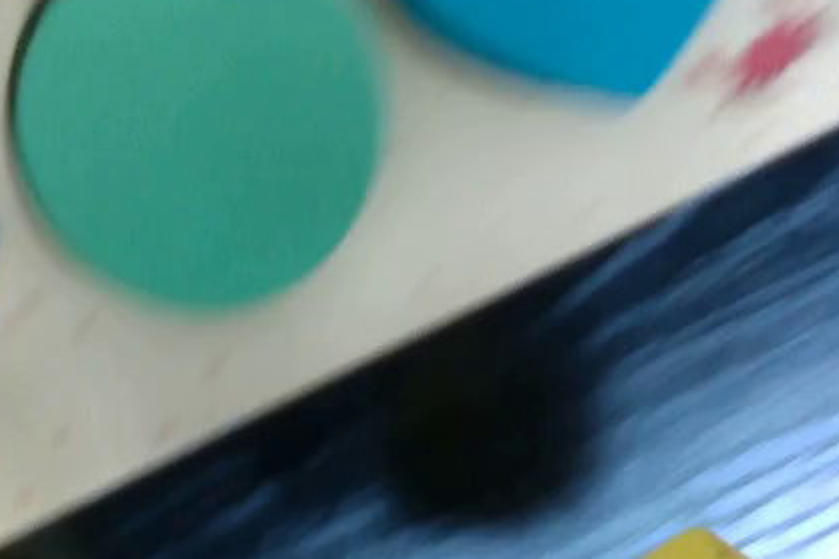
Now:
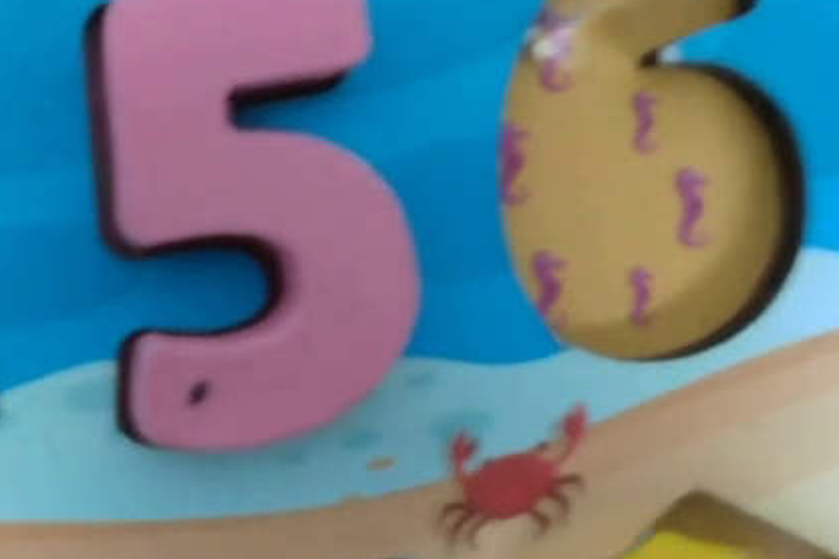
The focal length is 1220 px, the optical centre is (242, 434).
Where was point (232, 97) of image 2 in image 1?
out of view
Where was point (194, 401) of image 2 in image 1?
out of view
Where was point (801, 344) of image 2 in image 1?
out of view
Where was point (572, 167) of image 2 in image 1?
out of view
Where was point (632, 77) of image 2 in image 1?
out of view
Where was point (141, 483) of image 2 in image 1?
out of view
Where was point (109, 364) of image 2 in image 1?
out of view
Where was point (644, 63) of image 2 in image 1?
out of view
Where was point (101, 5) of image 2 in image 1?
out of view
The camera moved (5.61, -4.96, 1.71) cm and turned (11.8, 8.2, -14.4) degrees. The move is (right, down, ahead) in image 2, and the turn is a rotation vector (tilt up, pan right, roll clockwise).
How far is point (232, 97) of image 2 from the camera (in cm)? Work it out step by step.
Match in image 1: out of view, so can't triangulate
Depth ≈ 10.6 cm
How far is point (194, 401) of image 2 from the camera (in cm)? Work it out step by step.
Match in image 1: out of view, so can't triangulate
Depth ≈ 10.8 cm
